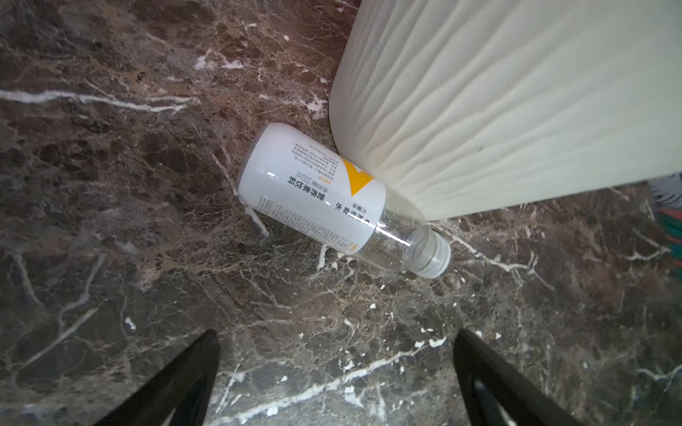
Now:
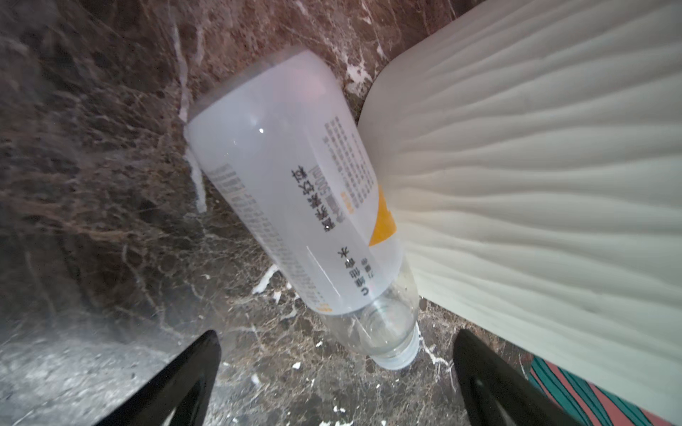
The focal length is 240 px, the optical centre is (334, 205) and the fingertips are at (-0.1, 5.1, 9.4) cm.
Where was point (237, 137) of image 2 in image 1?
[259, 182]
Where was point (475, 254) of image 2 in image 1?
[421, 162]
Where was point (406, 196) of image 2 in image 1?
[375, 156]
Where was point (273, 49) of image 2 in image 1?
[260, 129]
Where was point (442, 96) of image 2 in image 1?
[356, 88]
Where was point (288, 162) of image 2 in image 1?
[284, 178]
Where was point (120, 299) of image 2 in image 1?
[250, 297]
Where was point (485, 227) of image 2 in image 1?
[413, 144]
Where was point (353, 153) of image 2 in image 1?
[315, 154]
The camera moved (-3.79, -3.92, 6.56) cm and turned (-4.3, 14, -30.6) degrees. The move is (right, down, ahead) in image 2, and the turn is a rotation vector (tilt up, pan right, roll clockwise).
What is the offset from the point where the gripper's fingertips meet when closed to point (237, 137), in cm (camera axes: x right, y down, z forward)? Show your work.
In image 1: (259, 182)
Lens distortion: small
Corrected for the turn = (259, 182) rotated by (4.3, -14, 30.6) degrees = (220, 105)
Parallax in y = 105 - 137 = -32 px
Pixels from centre = 105 - 205 = -100 px
Depth = (focal length * move down - pixels from centre * move ahead) / parallax = (240 * (-3.92) - (-100) * 6.56) / (-32) = (-940.8 - (-656)) / (-32) = -284.8 / (-32) = 8.9 cm
Right of the camera = (x - centre x) * depth / focal length = (237 - 334) * 8.9 / 240 = -3.6 cm
Down from the camera = (y - centre y) * depth / focal length = (137 - 205) * 8.9 / 240 = -2.5 cm
Offset = (right, down, depth) - fingertips = (-3.6, -2.5, 8.9) - (-0.1, 5.1, 9.4) = (-3.5, -7.6, -0.5) cm
Between the fingers? no
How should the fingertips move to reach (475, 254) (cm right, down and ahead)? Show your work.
In image 1: (421, 162)
Lens distortion: small
Corrected for the turn = (421, 162) rotated by (4.3, -14, 30.6) degrees = (375, 180)
Parallax in x = 375 - 475 = -100 px
Pixels from centre = 375 - 334 = 41 px
Depth = (focal length * move right - pixels from centre * move ahead) / parallax = (240 * (-3.79) - 41 * 6.56) / (-100) = (-909.6 - 268.96) / (-100) = -1178.56 / (-100) = 11.8 cm
Right of the camera ≈ 7.0 cm
Down from the camera ≈ 2.2 cm
Offset = (right, down, depth) - fingertips = (7.0, 2.2, 11.8) - (-0.1, 5.1, 9.4) = (7.1, -2.9, 2.4) cm
Between the fingers? no
